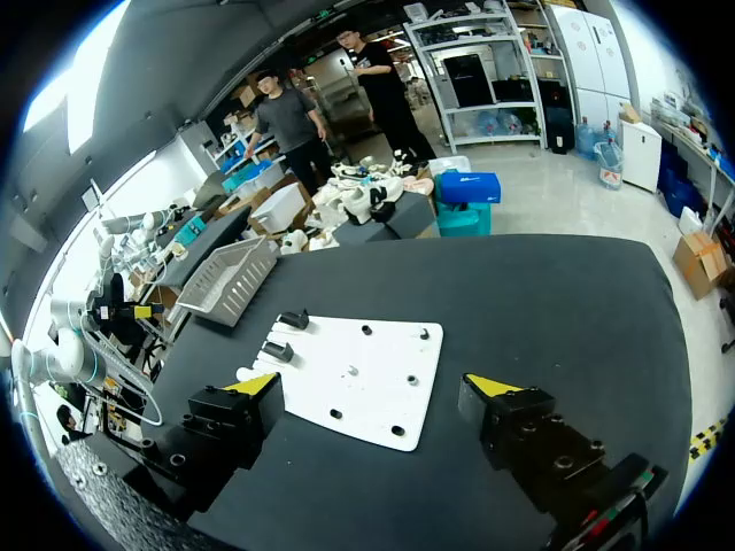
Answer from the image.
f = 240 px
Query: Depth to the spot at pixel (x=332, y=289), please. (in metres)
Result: 0.44
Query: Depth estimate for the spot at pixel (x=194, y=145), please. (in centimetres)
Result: 335
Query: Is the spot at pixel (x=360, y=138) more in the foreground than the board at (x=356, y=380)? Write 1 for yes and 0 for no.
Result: 0
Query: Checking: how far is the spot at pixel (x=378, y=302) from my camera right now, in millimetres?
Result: 372
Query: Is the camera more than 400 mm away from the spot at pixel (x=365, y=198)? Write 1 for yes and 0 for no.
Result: 1
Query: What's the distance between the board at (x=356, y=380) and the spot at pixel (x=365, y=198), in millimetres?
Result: 659
